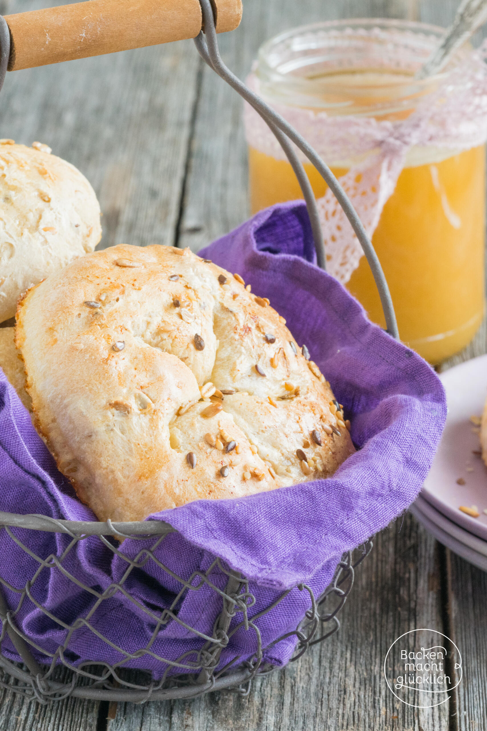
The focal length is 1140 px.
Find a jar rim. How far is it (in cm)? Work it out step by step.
Pixel: (344, 62)
Opposite edges: (253, 71), (464, 55)
Span in pixels = sqrt((464 - 253)**2 + (71 - 55)**2) = 212 px
Actual span ~ 7.8 cm
Depth = focal length * actual span / span in pixels = 1140 * 7.8 / 212 = 41.9 cm
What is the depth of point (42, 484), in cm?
25.5
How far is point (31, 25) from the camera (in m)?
0.262
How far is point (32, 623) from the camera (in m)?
0.267
